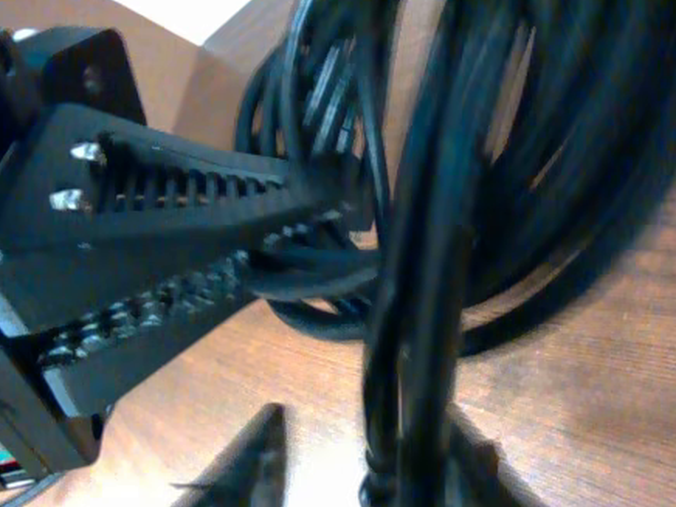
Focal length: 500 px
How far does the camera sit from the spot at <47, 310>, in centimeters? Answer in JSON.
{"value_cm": 10.1}
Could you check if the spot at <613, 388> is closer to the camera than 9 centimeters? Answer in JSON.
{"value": false}
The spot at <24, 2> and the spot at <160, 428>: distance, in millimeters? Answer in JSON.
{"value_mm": 672}
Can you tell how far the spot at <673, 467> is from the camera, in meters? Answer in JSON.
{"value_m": 0.176}
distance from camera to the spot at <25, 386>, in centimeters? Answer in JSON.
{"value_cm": 10.9}
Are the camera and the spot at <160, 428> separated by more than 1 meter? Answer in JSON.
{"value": false}
